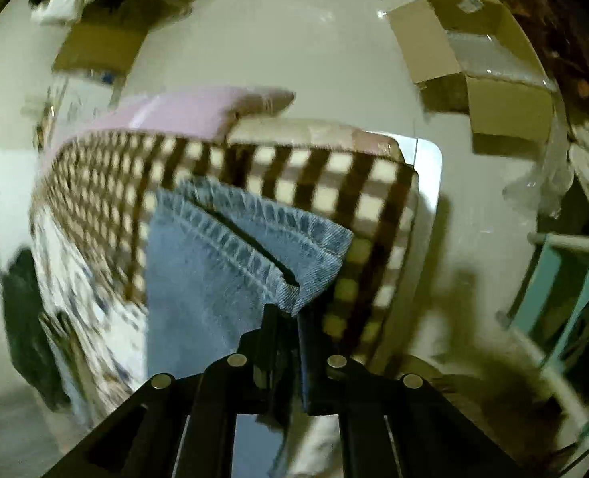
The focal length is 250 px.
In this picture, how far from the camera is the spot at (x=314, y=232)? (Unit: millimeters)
about 119 millimeters
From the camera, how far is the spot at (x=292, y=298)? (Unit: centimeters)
about 10 centimeters
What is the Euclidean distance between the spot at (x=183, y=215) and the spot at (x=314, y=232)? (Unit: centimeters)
about 9 centimeters
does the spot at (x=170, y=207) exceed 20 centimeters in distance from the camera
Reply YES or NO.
NO
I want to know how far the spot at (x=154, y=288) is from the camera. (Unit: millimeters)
about 164 millimeters
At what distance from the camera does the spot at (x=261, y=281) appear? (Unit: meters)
about 0.12 meters
